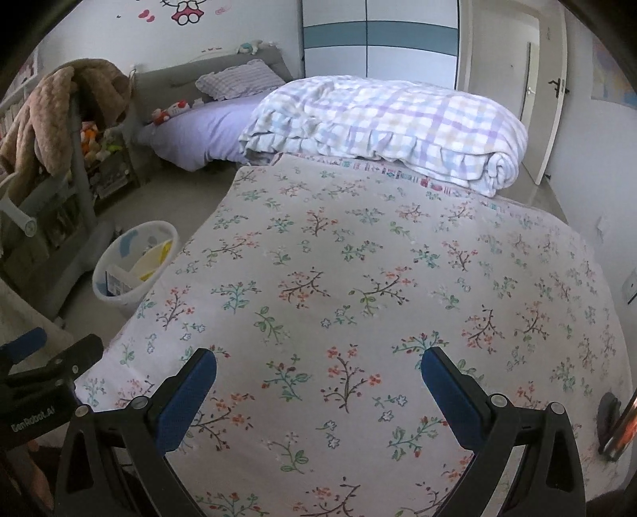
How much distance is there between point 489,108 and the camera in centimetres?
29.2

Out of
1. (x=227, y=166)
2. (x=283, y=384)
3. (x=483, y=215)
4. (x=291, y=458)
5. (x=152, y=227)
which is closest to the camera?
(x=291, y=458)

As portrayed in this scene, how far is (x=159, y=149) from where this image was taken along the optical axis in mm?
1025

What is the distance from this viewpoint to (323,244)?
306 mm

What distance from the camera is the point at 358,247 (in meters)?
0.30

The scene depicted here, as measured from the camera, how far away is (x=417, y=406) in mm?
172

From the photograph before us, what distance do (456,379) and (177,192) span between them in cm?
143.3

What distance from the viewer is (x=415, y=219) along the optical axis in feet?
1.12

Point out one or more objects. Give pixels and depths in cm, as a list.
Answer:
- rolled plaid quilt (390, 127): 38.4 cm

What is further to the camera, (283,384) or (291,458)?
(283,384)

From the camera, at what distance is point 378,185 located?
1.330 ft

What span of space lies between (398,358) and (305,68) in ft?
10.16

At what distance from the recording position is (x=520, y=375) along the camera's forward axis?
174 millimetres

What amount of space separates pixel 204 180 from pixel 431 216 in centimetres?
124.7

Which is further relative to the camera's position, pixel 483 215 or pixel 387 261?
pixel 483 215

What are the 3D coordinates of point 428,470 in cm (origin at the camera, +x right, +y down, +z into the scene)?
(8.3, 14.8, 13.3)

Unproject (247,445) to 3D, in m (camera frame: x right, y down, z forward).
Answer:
(-0.057, 0.129, 0.154)

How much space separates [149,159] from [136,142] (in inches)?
8.04
